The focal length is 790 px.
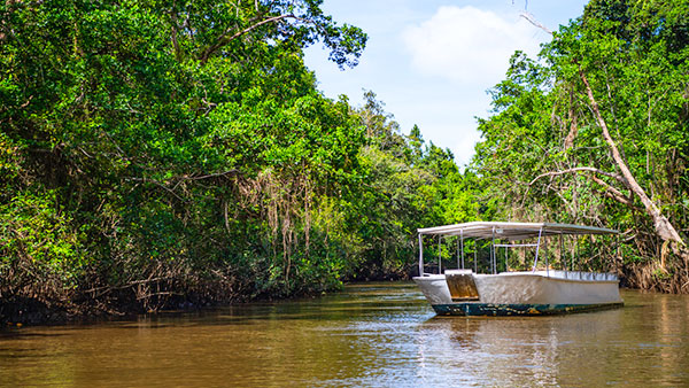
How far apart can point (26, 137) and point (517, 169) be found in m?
20.5

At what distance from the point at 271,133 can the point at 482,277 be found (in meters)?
7.07

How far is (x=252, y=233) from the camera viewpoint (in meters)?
29.9

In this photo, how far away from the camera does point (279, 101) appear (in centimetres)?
2812

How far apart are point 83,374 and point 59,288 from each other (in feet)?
27.3

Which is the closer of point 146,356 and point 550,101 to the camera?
point 146,356

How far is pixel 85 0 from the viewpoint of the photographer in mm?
16844

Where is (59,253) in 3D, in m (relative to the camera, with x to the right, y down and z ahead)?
(-6.17, 1.28, 17.08)

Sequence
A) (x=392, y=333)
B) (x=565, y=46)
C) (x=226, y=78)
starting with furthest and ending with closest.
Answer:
(x=565, y=46) > (x=226, y=78) > (x=392, y=333)

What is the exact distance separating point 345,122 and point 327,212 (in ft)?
14.9

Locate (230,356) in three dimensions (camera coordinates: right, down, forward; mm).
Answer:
(-1881, 2675, 13000)

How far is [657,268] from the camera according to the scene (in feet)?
104

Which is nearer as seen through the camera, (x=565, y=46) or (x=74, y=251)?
(x=74, y=251)

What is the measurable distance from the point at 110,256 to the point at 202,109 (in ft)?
17.7

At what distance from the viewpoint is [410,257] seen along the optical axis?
62.2 m

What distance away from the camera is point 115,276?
21.2m

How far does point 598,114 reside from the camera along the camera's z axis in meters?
30.1

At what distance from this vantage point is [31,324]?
1936 cm

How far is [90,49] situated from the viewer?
58.5ft

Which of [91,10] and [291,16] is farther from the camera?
[291,16]

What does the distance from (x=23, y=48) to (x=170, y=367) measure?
8553 millimetres

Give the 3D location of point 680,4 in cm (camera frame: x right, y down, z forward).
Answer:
(1451, -821, 3412)

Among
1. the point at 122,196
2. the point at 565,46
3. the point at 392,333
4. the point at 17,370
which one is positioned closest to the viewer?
the point at 17,370
